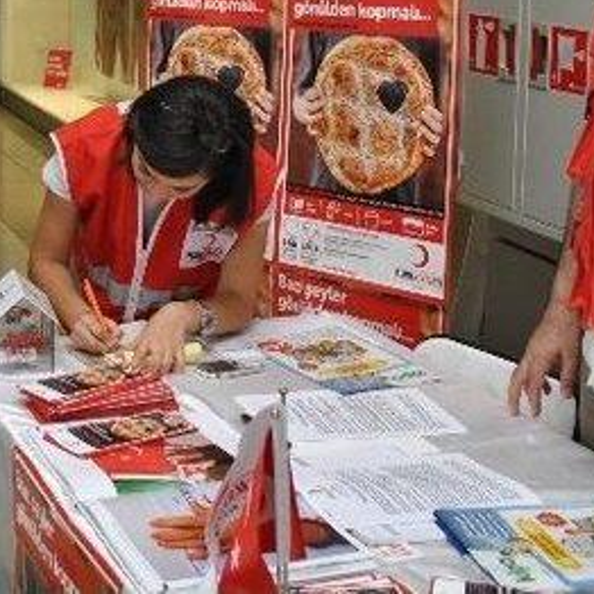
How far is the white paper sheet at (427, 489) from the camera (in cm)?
192.0
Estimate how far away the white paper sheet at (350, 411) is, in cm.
223.2
